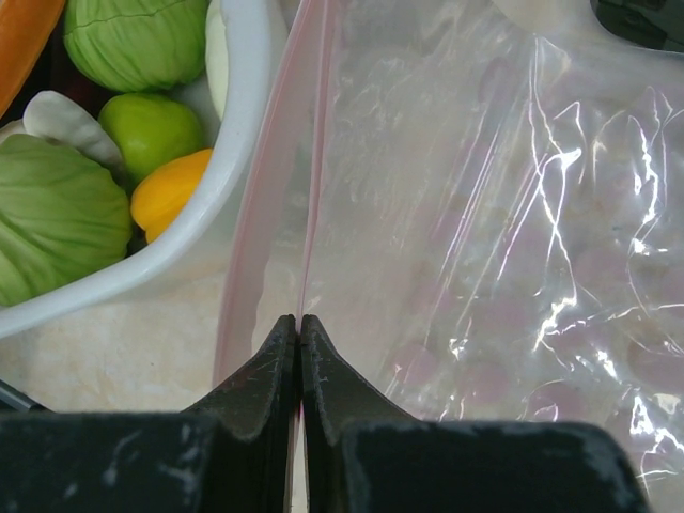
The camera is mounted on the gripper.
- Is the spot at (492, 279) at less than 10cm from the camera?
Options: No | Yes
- No
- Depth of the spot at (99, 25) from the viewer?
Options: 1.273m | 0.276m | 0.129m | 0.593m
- 0.276m
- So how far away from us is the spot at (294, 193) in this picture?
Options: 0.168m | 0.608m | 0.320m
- 0.320m
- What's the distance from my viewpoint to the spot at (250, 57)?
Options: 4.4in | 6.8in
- 6.8in
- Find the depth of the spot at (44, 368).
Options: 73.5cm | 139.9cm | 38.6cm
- 38.6cm
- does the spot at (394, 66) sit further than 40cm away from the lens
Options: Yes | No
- No
